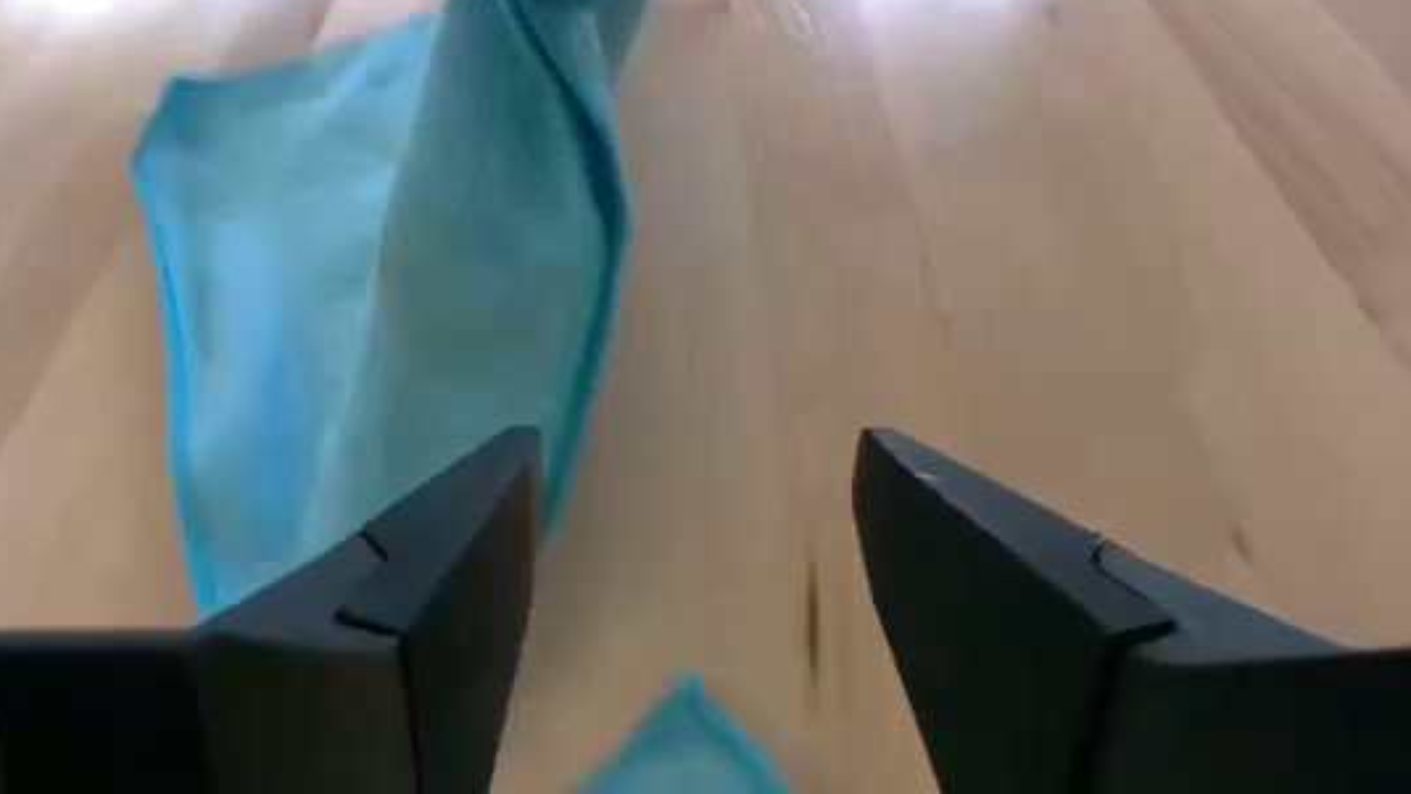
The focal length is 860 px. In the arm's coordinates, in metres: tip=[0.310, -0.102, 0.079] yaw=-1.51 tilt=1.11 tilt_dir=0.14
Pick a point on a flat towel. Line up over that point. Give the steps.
Flat towel: pixel (687, 732)
Where the gripper would land: (750, 713)
Error right in the picture ≈ -0.013 m
Error up in the picture ≈ -0.002 m
Picture right, in the arm's axes = (cos(yaw), sin(yaw)) = (cos(-1.51), sin(-1.51)) = (0.061, -0.998)
Picture up, in the arm's axes = (-sin(yaw), cos(yaw)) = (0.998, 0.061)
Move = error right × picture right + error up × picture up = -0.013 × (0.061, -0.998) + (-0.002) × (0.998, 0.061) = (-0.003, 0.013) m
New position = tip + move = (0.310, -0.102) + (-0.003, 0.013) = (0.307, -0.089) m
Distance to move = √((-0.003)² + 0.013²) = 0.013 m
Lined up before moving (within 0.02 m)? 0.013 < 0.02, so yes
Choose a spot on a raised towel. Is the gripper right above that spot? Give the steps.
Raised towel: pixel (528, 162)
Where the gripper would land: (750, 713)
Error right in the picture ≈ -0.030 m
Error up in the picture ≈ 0.076 m
Picture right, in the arm's axes = (cos(yaw), sin(yaw)) = (cos(-1.51), sin(-1.51)) = (0.061, -0.998)
Picture up, in the arm's axes = (-sin(yaw), cos(yaw)) = (0.998, 0.061)
Move = error right × picture right + error up × picture up = -0.030 × (0.061, -0.998) + 0.076 × (0.998, 0.061) = (0.074, 0.035) m
New position = tip + move = (0.310, -0.102) + (0.074, 0.035) = (0.384, -0.067) m
Distance to move = √(0.074² + 0.035²) = 0.082 m
Lined up (within 0.02 m)? 0.082 ≥ 0.02, so no
